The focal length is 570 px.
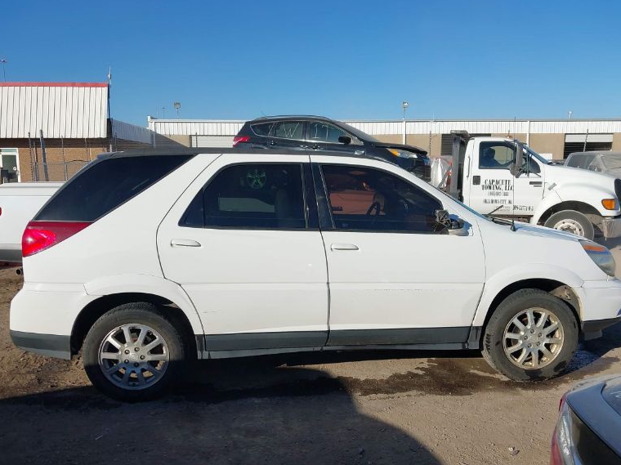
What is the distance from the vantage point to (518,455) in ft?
11.9

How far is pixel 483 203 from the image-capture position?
10.3 m

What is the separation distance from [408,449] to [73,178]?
3.14 metres

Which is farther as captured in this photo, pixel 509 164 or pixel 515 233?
pixel 509 164

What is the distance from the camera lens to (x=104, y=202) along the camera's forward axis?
4.32 m

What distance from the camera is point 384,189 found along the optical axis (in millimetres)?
4661

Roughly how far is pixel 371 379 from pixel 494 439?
4.09 feet

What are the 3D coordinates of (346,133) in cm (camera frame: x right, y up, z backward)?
(63, 171, -981)

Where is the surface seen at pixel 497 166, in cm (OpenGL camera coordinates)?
(339, 120, -1034)

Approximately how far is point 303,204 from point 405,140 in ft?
98.9

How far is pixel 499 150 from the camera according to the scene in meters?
10.5

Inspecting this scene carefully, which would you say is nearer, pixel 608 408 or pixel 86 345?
pixel 608 408

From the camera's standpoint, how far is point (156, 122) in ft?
105

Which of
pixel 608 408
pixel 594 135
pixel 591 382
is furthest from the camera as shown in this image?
pixel 594 135

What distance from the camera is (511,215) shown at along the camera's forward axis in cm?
1024

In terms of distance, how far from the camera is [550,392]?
4.58 metres

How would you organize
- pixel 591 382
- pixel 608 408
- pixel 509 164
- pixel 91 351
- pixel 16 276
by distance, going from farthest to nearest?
pixel 509 164, pixel 16 276, pixel 91 351, pixel 591 382, pixel 608 408

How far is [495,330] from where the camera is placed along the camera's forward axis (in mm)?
4611

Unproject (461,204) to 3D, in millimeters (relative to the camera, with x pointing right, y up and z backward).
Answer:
(1265, 233, -4776)

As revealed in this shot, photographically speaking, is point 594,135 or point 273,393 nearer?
point 273,393

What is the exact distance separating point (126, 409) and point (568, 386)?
3.56 meters

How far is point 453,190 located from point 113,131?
20.0 meters

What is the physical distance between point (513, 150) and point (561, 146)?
27604 mm
